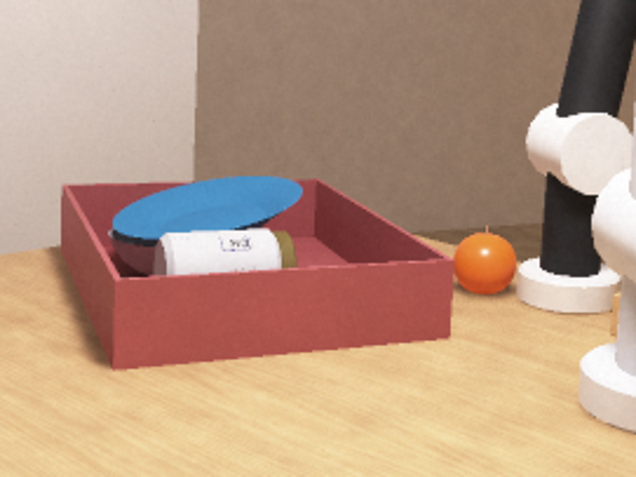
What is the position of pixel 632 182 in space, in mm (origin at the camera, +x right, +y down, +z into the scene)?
(243, -42, 835)

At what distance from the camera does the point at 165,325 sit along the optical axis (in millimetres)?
948

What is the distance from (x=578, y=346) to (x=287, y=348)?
0.882 feet

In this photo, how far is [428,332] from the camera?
1.028 metres

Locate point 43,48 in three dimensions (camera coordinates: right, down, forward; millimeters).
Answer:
(-370, -260, 1561)

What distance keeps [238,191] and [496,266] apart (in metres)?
0.315

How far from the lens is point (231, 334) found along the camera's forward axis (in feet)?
3.177

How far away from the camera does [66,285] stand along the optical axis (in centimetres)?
117.6

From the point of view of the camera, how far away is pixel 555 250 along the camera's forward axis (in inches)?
44.43

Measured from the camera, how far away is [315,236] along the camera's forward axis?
1.391 metres

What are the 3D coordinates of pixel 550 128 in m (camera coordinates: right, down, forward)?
(0.237, -0.111, 1.111)

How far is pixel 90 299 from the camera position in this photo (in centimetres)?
107.3

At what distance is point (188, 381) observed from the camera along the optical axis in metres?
0.922

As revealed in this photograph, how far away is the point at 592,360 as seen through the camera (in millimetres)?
881
